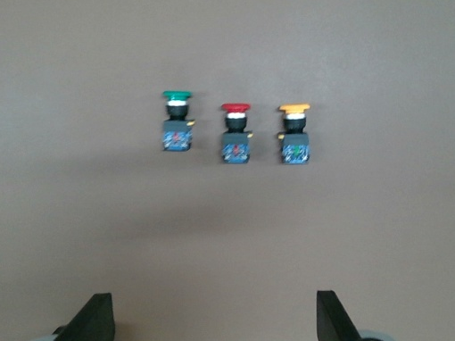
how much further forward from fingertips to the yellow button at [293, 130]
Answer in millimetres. Around 305 millimetres.
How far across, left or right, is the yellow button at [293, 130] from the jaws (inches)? Right by 3.5 inches.
